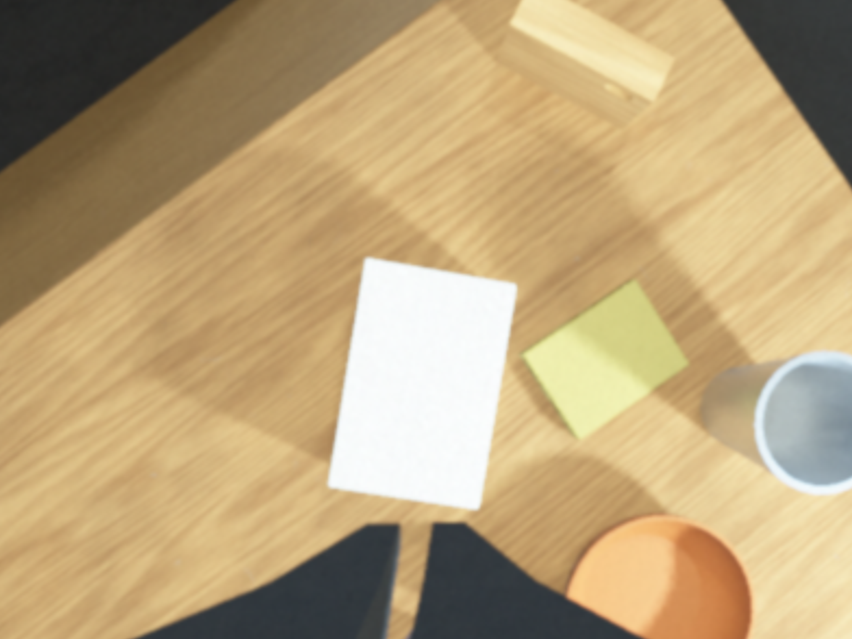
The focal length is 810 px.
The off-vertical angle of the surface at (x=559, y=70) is 0°.
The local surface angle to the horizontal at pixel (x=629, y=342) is 0°.
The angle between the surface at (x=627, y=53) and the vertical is 90°.
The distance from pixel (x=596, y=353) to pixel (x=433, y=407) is 11cm.
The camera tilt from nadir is 3°.
